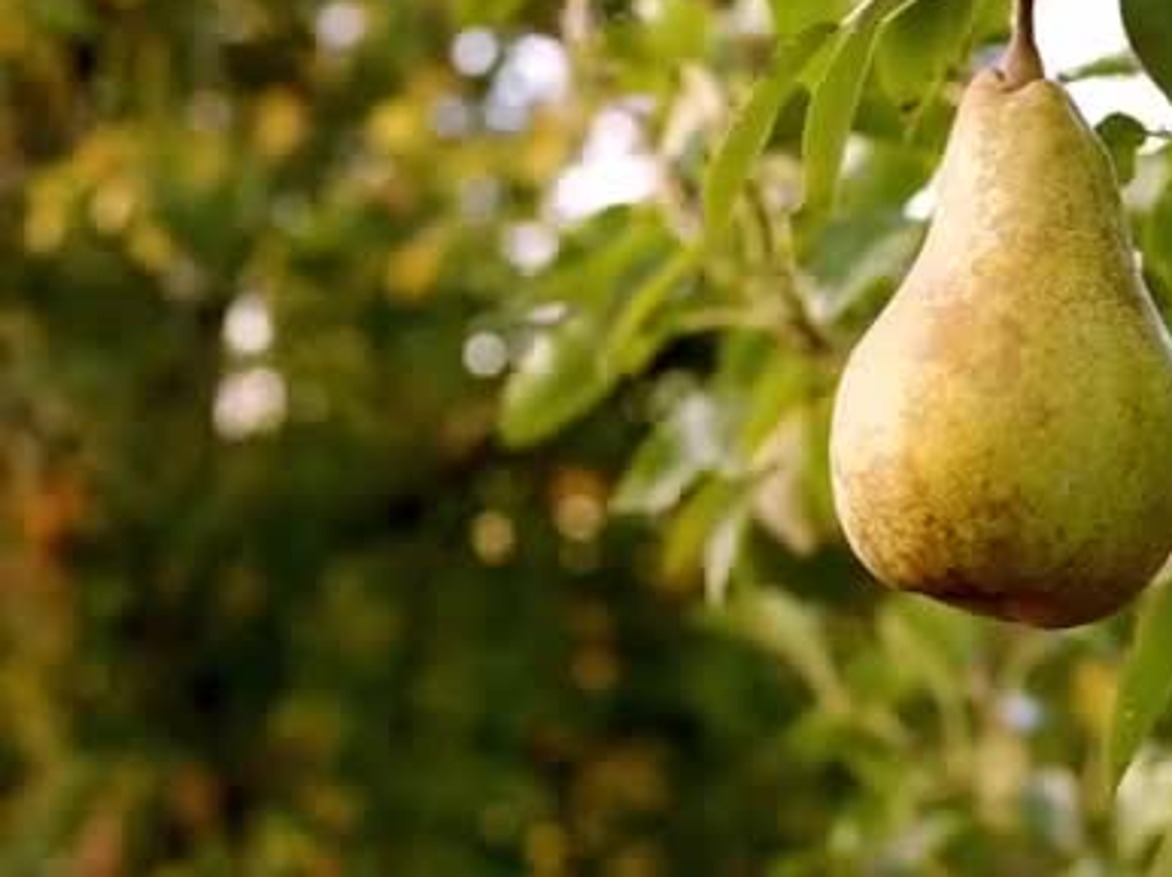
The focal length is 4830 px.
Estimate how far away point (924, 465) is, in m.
0.887
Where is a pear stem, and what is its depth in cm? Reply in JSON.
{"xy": [1024, 31], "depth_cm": 98.6}
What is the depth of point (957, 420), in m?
0.888
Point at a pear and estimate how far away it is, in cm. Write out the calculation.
Position in the image: (1018, 383)
Edge pixels: (1012, 620), (1018, 37)
Apparent span = √((1018 − 1012)² + (620 − 37)²) = 583 px
True span ≈ 10.8 cm
Distance = focal length × true span / apparent span = 4830 × 10.8 / 583 = 89.5 cm
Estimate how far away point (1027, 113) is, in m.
0.977
